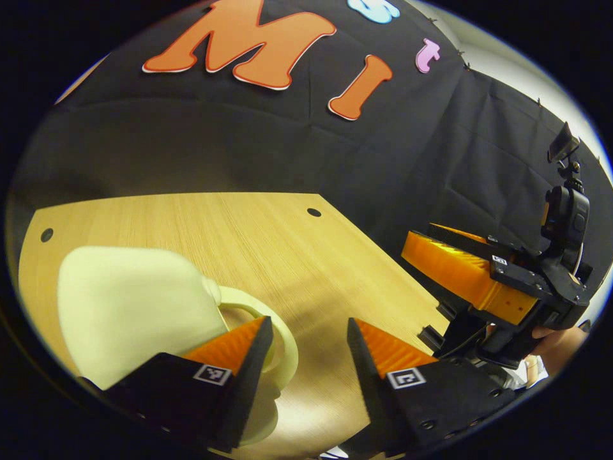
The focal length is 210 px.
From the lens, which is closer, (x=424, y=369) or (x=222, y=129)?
(x=424, y=369)

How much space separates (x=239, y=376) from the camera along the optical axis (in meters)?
0.062

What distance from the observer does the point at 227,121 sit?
1.389 feet

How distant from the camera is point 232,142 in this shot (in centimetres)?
48.0

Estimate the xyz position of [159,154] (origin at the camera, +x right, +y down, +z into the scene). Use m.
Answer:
(-0.368, -0.214, 0.379)

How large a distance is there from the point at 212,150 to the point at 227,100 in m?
0.159

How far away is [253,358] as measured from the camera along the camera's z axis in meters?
0.082

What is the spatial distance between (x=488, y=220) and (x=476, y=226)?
73mm

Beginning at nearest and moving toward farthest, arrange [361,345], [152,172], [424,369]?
1. [424,369]
2. [361,345]
3. [152,172]

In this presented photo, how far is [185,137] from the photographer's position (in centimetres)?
39.1

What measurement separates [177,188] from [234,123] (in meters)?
0.258

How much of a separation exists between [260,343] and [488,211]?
1021mm

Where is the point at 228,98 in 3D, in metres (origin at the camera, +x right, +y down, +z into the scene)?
(-0.192, -0.366, 0.373)

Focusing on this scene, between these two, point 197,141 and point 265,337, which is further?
point 197,141

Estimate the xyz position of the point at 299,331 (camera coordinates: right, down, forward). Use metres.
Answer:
(-0.013, 0.187, 0.296)

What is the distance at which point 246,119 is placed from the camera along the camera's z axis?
439 millimetres

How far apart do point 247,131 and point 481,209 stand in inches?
38.39

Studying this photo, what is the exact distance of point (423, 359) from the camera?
7.0cm

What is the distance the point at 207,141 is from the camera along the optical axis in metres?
0.439

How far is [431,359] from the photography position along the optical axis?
6.8cm

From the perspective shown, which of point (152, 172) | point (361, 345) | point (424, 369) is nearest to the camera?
point (424, 369)

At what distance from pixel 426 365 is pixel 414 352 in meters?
0.021
